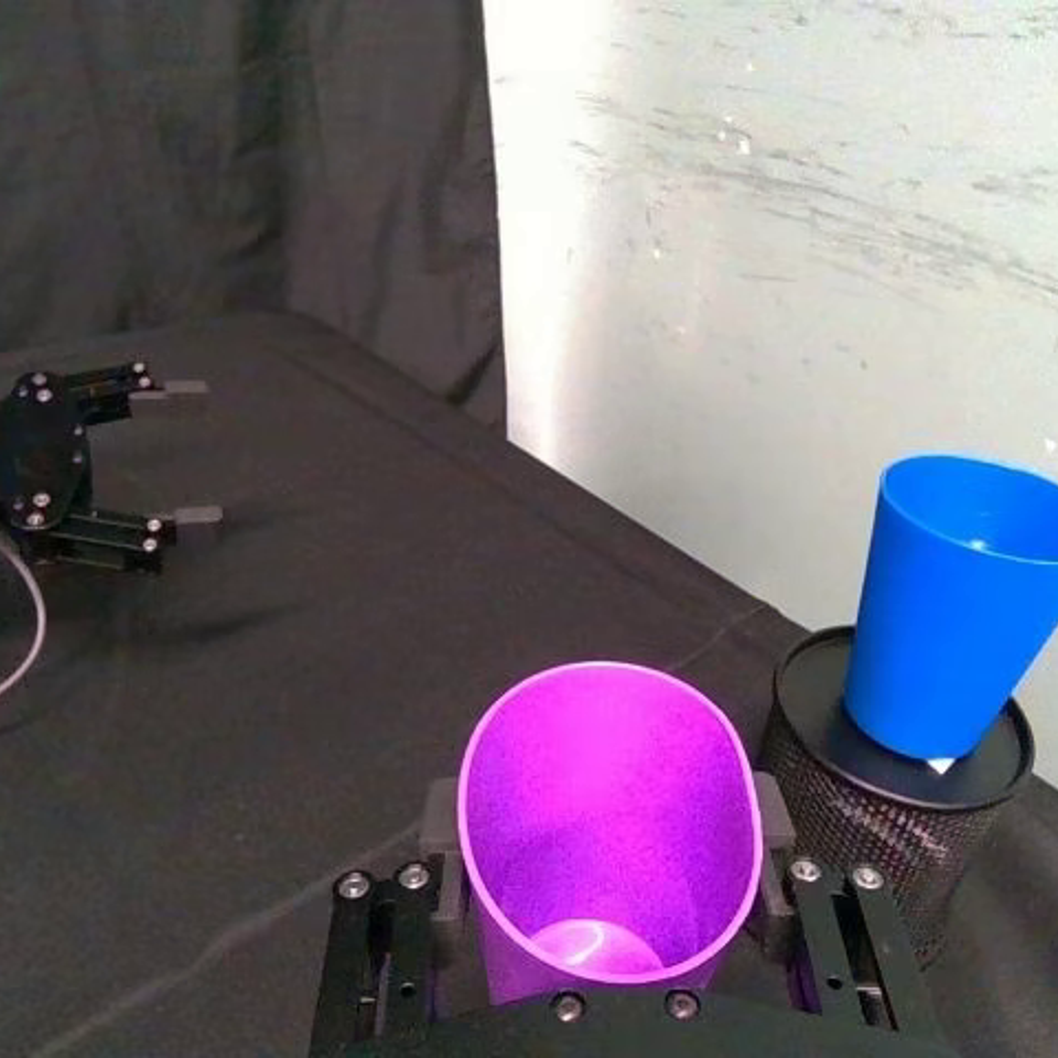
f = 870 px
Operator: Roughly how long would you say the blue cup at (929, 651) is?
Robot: Around 9.4 centimetres, longest side.
